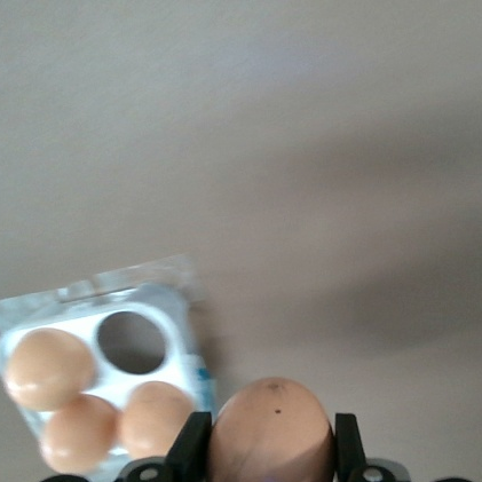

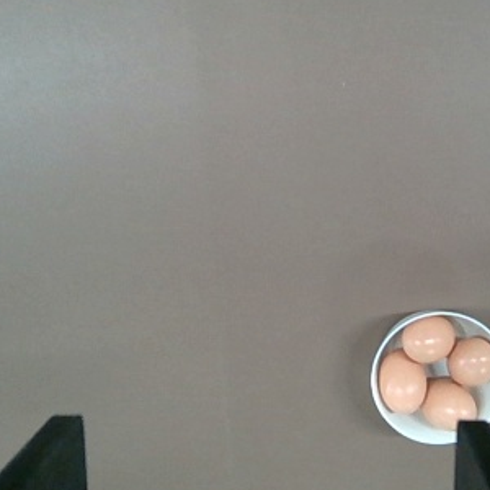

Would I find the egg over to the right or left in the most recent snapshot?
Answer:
right
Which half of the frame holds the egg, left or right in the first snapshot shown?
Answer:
left
